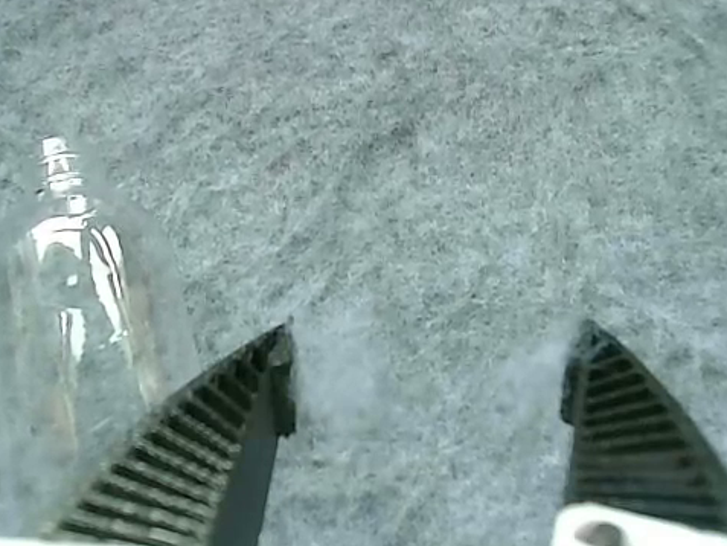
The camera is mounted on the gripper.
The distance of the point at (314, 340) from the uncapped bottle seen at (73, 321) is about 2.4 in.
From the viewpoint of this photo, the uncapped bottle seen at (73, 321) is 6.8 in away.
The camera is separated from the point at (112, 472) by 3.7 in.
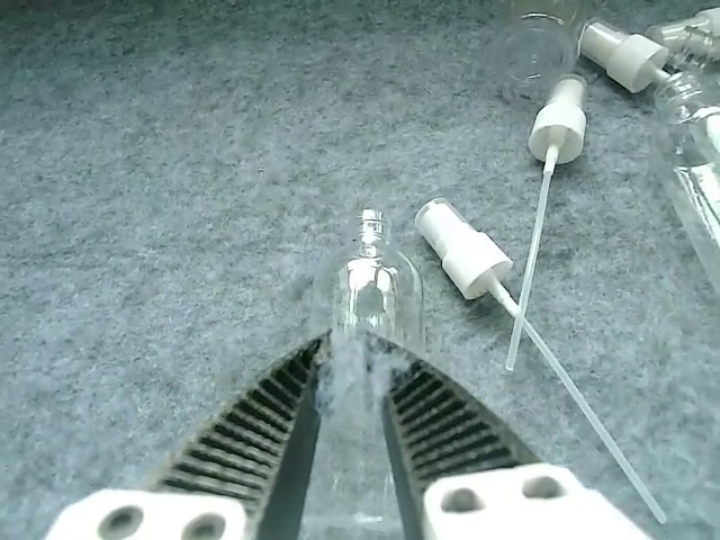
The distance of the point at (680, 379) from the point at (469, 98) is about 6.2 in.
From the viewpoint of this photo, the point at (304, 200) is 9.2 in away.
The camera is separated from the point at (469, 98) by 10.1 in.
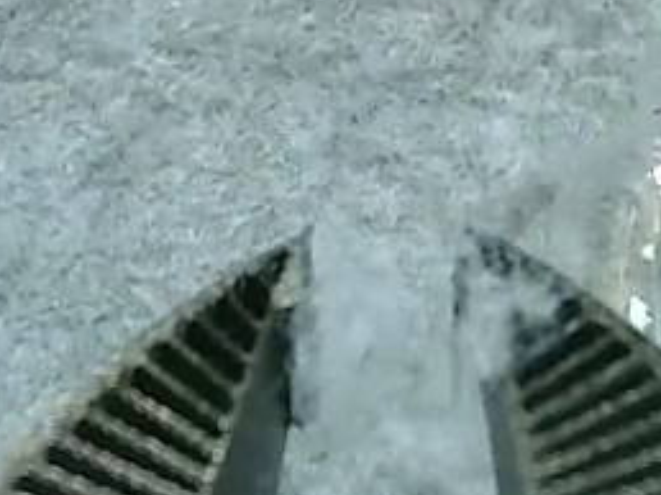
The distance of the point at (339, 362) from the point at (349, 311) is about 0.3 in.
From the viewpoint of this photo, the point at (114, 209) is 8.0 in away.
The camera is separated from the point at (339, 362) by 7.3 in.
